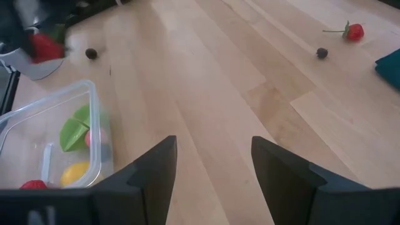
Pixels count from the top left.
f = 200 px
the red berry seen at [354, 31] left-right offset from the jaws: 22 cm to the right.
forward gap from the jaw tips along the tool axis to the red berry seen at [354, 31]: 23 cm.
